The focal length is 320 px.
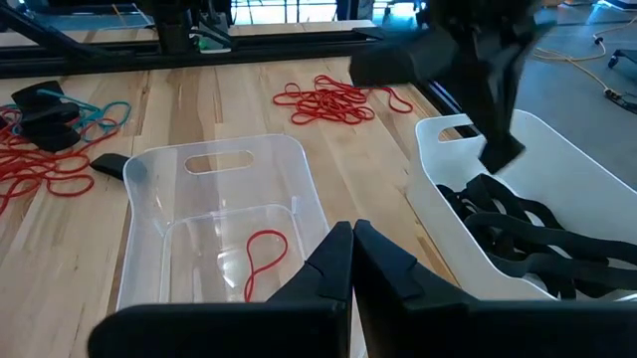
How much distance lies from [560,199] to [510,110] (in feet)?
0.480

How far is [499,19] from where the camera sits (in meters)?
0.194

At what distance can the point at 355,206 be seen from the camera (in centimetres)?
33.5

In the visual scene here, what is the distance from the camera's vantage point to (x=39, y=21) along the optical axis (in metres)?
0.452

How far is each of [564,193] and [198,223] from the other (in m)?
0.351

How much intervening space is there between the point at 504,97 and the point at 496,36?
4.4cm

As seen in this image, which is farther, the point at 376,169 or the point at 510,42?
the point at 376,169

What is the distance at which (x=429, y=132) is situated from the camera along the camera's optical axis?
317 millimetres

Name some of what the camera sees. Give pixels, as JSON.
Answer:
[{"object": "single red band", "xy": [261, 261]}]

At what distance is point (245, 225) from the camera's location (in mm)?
308

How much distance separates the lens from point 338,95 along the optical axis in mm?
491

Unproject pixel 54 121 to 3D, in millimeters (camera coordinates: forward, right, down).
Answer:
(377, -319, -70)

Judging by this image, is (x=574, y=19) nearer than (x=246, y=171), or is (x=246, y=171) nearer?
(x=246, y=171)

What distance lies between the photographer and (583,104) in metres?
2.341

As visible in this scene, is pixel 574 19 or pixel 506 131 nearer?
pixel 506 131

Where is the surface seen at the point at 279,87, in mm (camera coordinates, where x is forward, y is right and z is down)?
(504, -71, -148)

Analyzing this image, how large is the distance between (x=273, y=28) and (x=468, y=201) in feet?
1.760

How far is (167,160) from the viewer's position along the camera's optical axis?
268 mm
